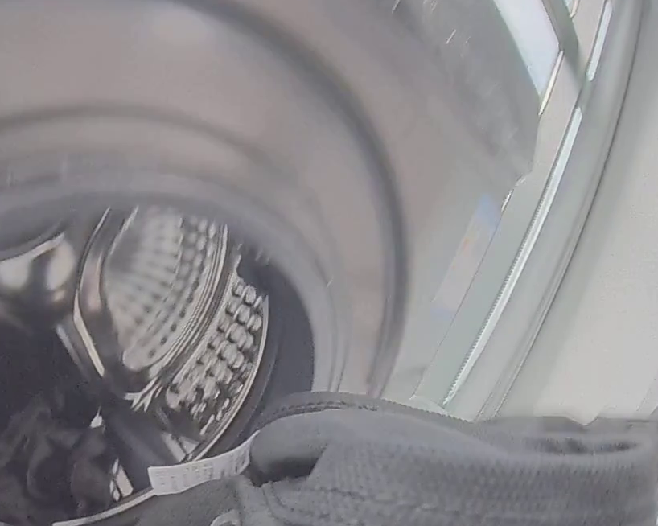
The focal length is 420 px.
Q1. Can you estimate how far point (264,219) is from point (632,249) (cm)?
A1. roughly 244 cm

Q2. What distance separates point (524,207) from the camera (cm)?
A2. roughly 202 cm

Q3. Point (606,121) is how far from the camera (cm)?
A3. roughly 198 cm

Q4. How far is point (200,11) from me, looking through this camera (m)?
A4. roughly 0.15 m

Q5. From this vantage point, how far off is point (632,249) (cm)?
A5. roughly 201 cm

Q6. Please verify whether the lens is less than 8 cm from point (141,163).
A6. no

